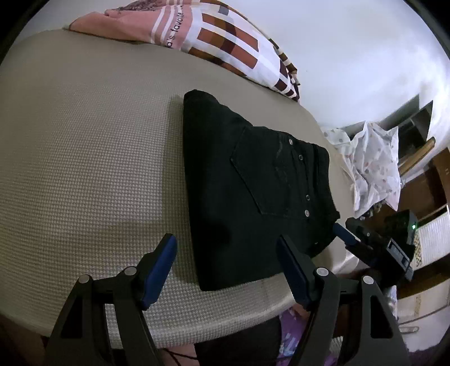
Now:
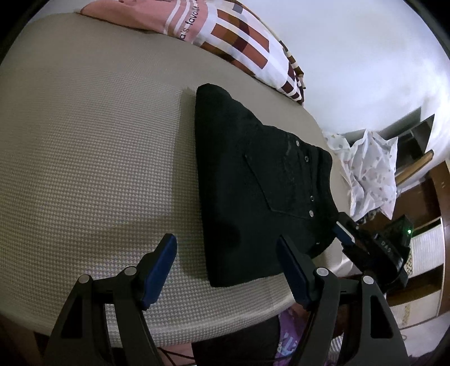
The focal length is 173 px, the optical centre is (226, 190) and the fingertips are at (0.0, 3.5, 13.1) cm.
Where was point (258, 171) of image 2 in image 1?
[246, 173]
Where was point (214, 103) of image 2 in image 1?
[201, 110]
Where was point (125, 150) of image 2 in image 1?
[117, 159]
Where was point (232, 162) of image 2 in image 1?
[218, 167]
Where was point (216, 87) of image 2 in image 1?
[203, 93]
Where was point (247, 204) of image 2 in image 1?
[235, 207]
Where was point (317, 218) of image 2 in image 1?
[316, 217]
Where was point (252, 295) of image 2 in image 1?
[249, 297]
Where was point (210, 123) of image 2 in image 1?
[197, 130]
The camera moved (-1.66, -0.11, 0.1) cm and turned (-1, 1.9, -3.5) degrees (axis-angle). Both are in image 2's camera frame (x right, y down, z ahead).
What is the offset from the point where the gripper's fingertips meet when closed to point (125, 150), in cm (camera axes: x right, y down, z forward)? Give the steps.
Match in image 1: (117, 159)
Lens distortion: too large to triangulate
Depth by eye ≈ 14.1 cm
Right of the camera ≈ -9.5 cm
Down from the camera ≈ -3.7 cm
Offset = (right, down, depth) - fingertips = (-9.5, -3.7, 14.1) - (0.0, 3.5, 13.1) = (-9.5, -7.2, 1.0) cm
Would the fingertips close on that exact spot? no
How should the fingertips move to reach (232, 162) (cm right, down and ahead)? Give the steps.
Match in image 1: (218, 167)
Lens distortion: small
Without the rotation = (218, 167) rotated by (1, -1.9, 3.5) degrees = (214, 163)
Shift in x = 214 - 232 = -18 px
Pixels from centre = 214 - 226 = -12 px
Depth = (focal length * move right - pixels from centre * move ahead) / shift = (173 * (-1.66) - (-12) * 0.1) / (-18) = (-287.18 - (-1.2)) / (-18) = -285.98 / (-18) = 15.9 cm
Right of the camera = (x - centre x) * depth / focal length = (232 - 226) * 15.9 / 173 = 0.6 cm
Down from the camera = (y - centre y) * depth / focal length = (162 - 190) * 15.9 / 173 = -2.6 cm
Offset = (right, down, depth) - fingertips = (0.6, -2.6, 15.9) - (0.0, 3.5, 13.1) = (0.6, -6.1, 2.8) cm
Would the fingertips close on that exact spot? no
